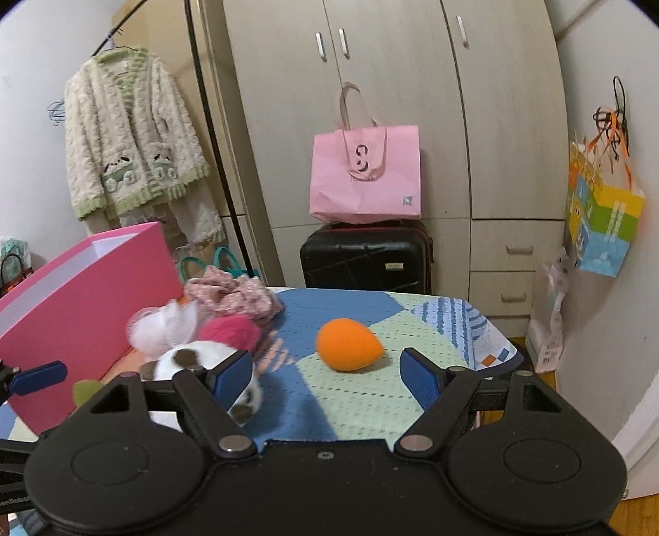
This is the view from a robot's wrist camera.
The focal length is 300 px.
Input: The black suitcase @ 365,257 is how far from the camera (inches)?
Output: 31.8
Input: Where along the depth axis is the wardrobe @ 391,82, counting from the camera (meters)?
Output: 0.742
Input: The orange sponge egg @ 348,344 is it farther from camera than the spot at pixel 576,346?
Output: no
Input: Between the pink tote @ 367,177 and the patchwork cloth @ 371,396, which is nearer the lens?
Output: patchwork cloth
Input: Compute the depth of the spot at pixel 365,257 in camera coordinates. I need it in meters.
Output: 0.807
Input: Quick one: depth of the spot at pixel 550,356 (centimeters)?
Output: 83.7
